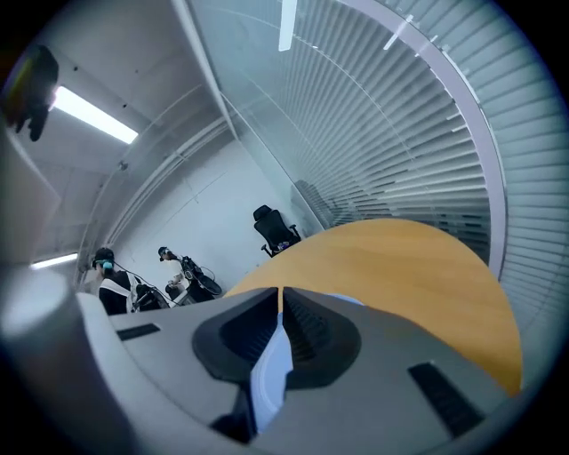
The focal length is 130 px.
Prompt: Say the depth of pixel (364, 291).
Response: approx. 0.23 m

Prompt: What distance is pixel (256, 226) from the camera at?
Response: approx. 2.43 m

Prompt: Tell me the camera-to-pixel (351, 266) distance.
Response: approx. 0.33 m

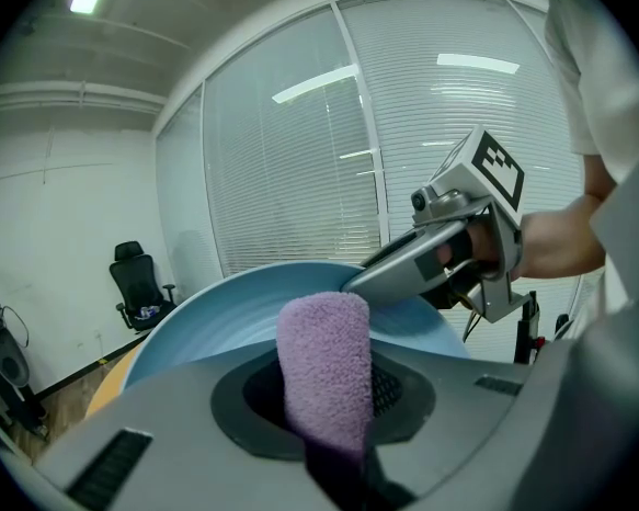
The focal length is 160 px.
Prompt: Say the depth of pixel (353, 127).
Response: approx. 0.61 m

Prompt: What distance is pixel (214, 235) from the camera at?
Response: approx. 1.09 m

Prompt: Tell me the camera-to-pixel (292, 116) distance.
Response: approx. 0.69 m

